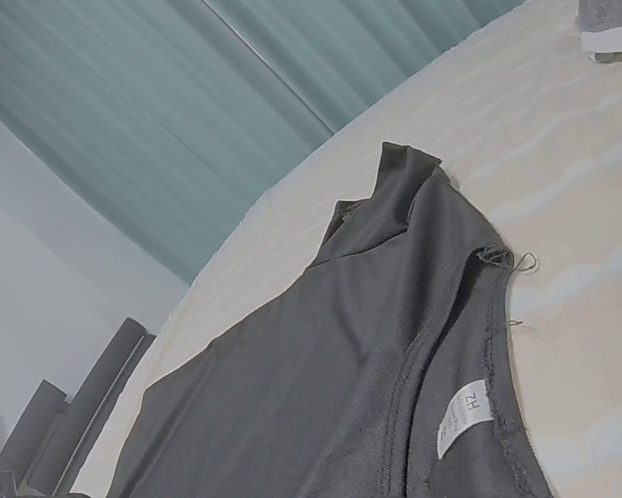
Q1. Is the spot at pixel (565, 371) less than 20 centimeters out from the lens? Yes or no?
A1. Yes

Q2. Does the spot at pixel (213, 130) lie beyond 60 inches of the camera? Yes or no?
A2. Yes

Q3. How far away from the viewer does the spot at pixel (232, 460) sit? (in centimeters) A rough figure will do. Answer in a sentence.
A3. Along the camera's viewing axis, the spot at pixel (232, 460) is 24 centimeters out.

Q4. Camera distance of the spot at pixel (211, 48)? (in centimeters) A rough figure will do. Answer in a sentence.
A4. The distance between the lens and the spot at pixel (211, 48) is 168 centimeters.

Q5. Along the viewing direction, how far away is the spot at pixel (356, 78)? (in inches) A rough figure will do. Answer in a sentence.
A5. The range from the camera to the spot at pixel (356, 78) is 62 inches.

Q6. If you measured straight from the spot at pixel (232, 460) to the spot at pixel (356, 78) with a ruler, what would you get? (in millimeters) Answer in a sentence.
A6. The segment joining the spot at pixel (232, 460) and the spot at pixel (356, 78) has a length of 1623 millimeters.

